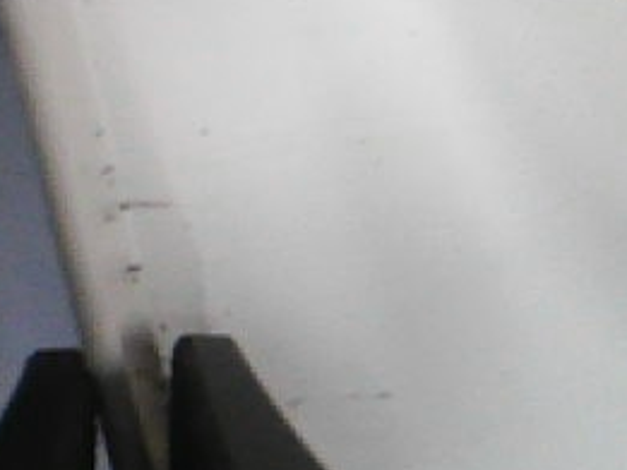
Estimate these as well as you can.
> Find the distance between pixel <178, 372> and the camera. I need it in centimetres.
Pixel <178, 372> sits about 10.6 centimetres away.
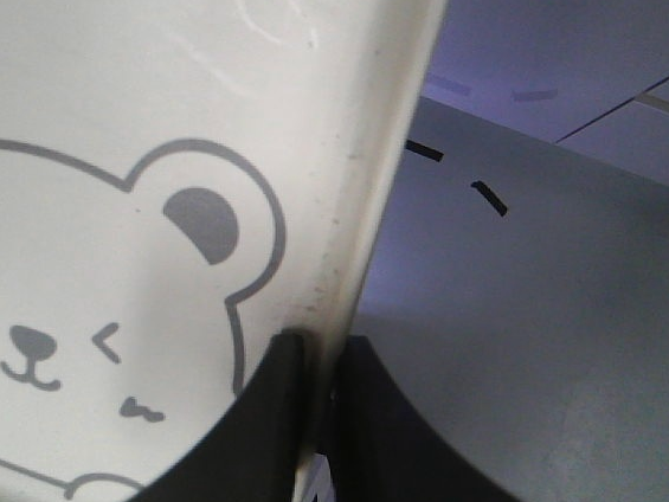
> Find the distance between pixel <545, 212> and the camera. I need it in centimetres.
Pixel <545, 212> sits about 103.4 centimetres away.
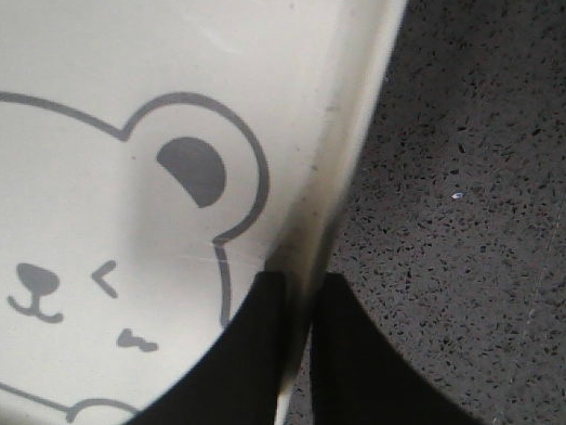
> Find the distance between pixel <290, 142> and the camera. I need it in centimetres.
Pixel <290, 142> sits about 11.9 centimetres away.
